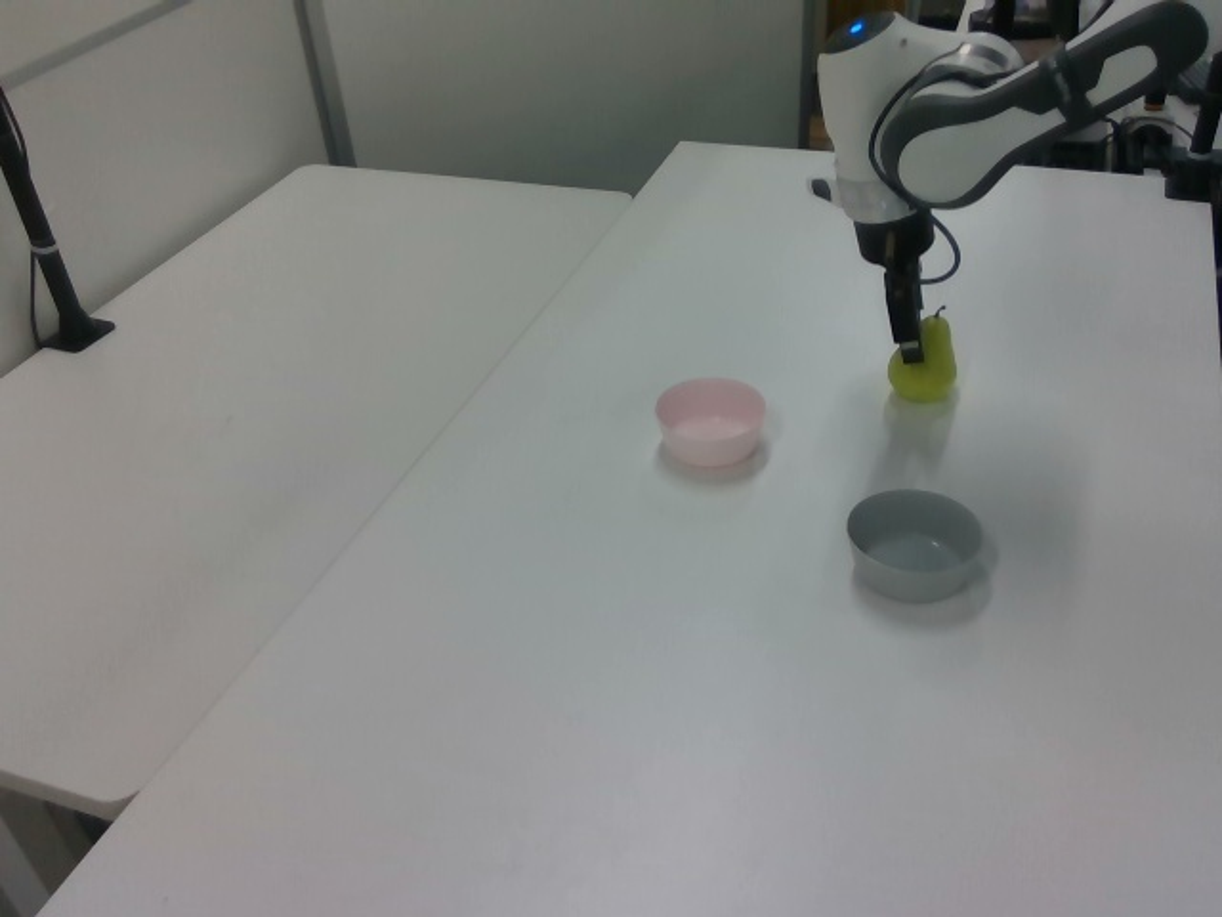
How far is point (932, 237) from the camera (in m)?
1.155
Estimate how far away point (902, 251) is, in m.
1.143
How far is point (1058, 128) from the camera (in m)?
0.918
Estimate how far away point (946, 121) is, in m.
0.942
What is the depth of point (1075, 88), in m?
0.893
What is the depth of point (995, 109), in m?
0.923
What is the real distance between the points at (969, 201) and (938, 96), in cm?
9.2
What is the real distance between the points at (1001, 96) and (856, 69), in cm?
15.2
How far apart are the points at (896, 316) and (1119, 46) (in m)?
0.345
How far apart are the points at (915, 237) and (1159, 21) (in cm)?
32.1
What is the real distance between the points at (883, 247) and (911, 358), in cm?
12.8
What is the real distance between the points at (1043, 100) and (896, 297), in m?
0.273
